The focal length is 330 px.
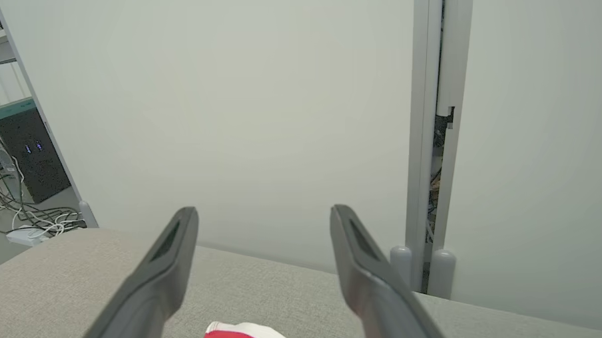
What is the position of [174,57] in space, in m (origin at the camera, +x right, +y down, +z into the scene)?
(-0.253, -0.224, 0.620)

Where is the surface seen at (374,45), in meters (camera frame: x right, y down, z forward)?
(0.110, -0.188, 0.507)

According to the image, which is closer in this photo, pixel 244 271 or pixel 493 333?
pixel 493 333

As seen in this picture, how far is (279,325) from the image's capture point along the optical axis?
342 mm

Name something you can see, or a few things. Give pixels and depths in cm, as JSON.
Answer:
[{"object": "dark box", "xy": [33, 162], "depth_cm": 126.7}]

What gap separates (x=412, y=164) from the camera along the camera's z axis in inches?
22.33

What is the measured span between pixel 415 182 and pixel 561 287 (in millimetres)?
275

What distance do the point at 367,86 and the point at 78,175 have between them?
866mm

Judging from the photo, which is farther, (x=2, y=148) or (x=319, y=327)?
(x=2, y=148)

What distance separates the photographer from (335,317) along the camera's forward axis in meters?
0.354

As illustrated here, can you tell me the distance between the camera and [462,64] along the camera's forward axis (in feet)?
1.605

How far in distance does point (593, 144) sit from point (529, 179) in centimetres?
8.7

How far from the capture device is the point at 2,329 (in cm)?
34.4

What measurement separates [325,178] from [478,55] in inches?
12.04

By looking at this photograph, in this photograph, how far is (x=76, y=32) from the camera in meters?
0.666

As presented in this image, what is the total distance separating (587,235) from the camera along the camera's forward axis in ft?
1.693

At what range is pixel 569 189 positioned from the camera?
19.75 inches

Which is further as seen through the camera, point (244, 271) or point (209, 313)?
point (244, 271)
